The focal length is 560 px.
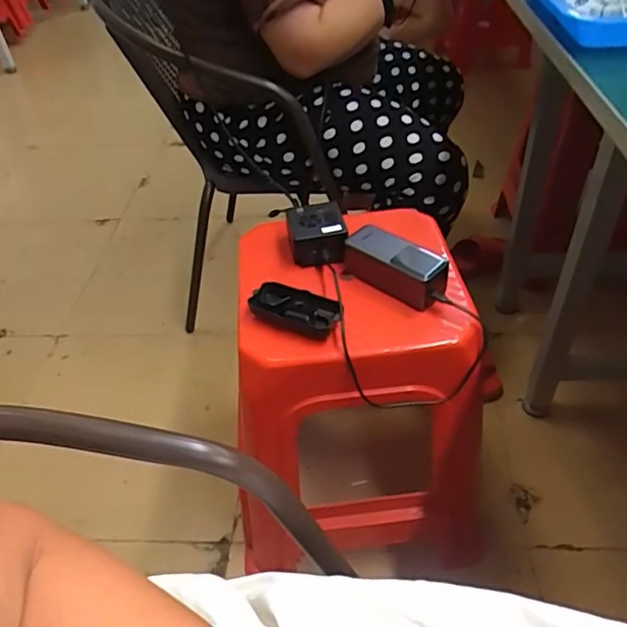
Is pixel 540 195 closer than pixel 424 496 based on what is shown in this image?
No

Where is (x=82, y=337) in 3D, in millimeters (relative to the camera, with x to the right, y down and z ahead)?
(-604, 63, 1478)

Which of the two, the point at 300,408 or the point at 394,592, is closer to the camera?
the point at 394,592

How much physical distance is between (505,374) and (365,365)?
2.222 ft

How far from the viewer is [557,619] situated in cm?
30.7

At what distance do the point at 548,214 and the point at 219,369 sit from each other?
856 millimetres

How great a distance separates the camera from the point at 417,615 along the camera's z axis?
34.1 centimetres

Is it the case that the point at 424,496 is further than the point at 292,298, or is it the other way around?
the point at 424,496

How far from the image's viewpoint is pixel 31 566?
0.919 feet

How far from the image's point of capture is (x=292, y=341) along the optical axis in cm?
66.2

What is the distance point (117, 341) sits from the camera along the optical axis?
4.784 feet

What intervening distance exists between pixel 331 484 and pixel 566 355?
0.49 metres

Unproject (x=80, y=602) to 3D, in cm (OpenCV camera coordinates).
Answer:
(-11.2, 13.8, 27.1)

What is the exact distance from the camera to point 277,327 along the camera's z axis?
2.207ft

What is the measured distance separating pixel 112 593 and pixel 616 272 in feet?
4.43

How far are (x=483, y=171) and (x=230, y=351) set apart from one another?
1166 mm

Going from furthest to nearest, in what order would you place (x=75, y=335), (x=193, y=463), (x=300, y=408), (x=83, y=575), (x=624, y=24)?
1. (x=75, y=335)
2. (x=300, y=408)
3. (x=624, y=24)
4. (x=193, y=463)
5. (x=83, y=575)

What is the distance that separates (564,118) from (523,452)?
65.4cm

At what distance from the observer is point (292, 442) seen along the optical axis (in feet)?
2.34

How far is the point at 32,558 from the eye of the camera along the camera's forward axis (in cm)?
28.2

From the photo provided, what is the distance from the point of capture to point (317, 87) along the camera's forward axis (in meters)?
1.02

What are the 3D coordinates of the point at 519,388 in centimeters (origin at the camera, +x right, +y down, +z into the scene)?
(43.5, 15.8, 118.2)

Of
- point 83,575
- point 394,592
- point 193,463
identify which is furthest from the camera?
point 193,463
